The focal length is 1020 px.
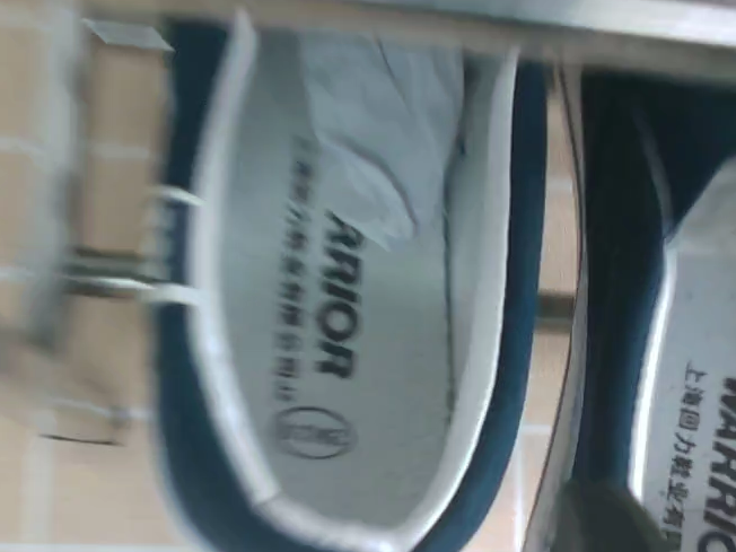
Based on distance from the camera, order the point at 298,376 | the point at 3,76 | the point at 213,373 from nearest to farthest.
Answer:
1. the point at 213,373
2. the point at 298,376
3. the point at 3,76

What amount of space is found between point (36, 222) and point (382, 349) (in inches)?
5.67

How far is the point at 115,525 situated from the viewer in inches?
11.37

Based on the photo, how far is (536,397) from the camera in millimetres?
313

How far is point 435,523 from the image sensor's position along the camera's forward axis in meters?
0.165

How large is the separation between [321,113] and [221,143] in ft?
0.122

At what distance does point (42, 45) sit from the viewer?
31.3cm

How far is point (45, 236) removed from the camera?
11.84 inches

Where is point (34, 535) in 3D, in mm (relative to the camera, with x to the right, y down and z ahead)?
(-94, 74, 285)

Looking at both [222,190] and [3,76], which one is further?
[3,76]

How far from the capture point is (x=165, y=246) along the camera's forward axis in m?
0.168

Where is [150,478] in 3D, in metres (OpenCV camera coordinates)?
(-0.063, 0.059, 0.293)

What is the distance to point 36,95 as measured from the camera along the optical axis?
1.017 ft

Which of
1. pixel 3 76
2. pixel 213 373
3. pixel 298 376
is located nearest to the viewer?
pixel 213 373

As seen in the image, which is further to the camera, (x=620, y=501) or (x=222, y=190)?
(x=222, y=190)

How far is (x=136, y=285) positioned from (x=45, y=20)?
8.8 centimetres

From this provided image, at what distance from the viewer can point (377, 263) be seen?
0.685 feet

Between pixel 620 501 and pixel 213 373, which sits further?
pixel 213 373

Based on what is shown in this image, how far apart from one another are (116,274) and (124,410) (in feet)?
0.133

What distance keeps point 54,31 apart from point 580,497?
0.257 metres

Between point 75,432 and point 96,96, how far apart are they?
10.4 cm

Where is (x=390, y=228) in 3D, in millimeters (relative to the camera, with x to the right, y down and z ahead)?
(4, -10, 210)

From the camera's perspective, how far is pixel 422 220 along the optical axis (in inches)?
8.25
